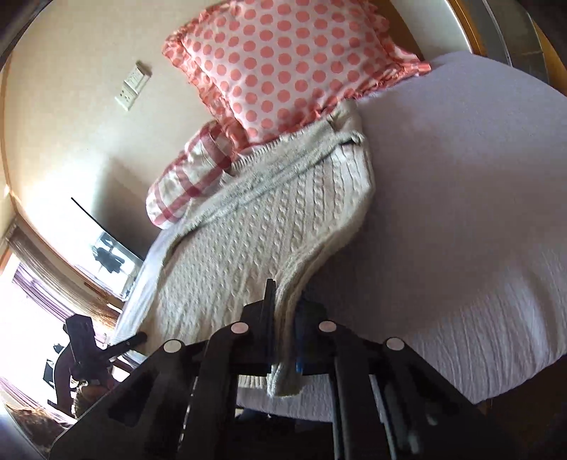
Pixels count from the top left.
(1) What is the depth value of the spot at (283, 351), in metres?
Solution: I'd say 0.091 m.
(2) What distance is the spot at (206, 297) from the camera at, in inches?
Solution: The spot at (206, 297) sits about 10.6 in away.
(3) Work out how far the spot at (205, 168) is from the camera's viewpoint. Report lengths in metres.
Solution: 0.544 m or so.
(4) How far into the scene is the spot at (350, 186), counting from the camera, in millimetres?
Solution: 213 mm, roughly.
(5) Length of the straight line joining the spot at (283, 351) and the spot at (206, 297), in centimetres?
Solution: 21.0 cm or so.
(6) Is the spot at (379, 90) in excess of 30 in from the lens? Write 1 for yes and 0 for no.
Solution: 0
